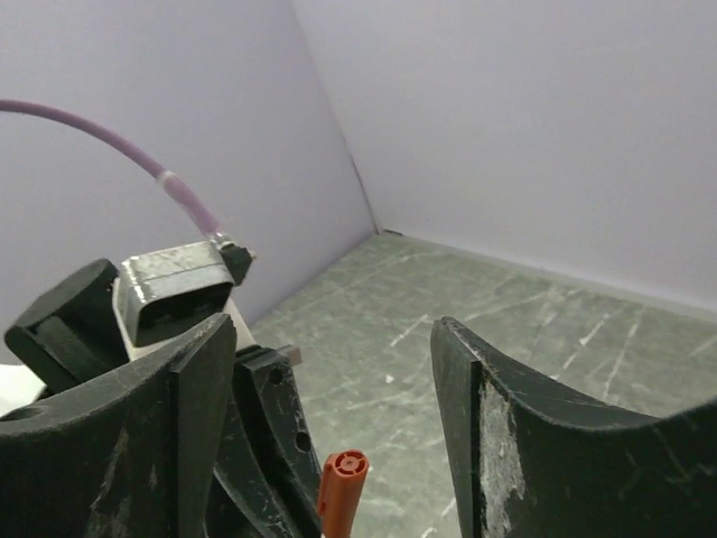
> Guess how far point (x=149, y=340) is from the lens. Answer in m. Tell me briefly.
Its depth is about 0.215 meters.
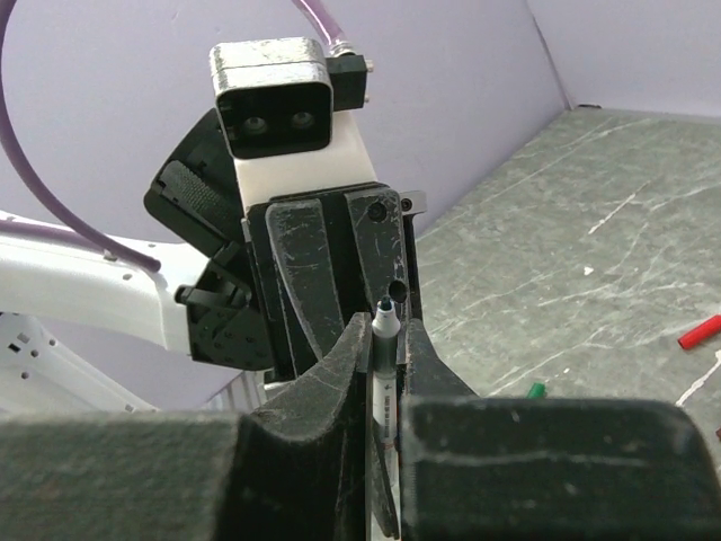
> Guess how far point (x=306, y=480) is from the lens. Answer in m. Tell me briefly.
Its depth is about 0.053 meters.
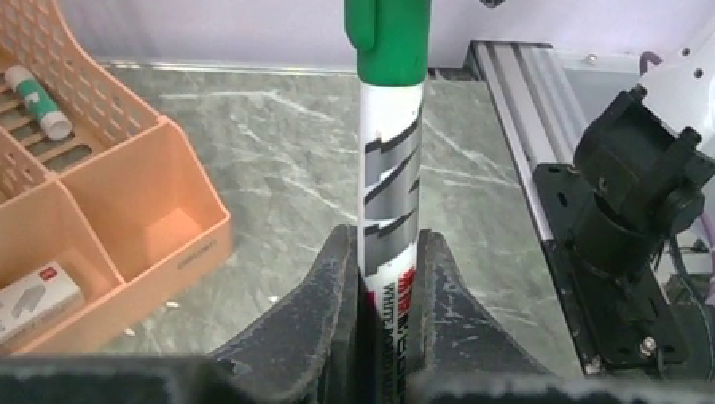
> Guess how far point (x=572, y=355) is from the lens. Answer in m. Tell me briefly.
Its depth is about 0.484 meters.
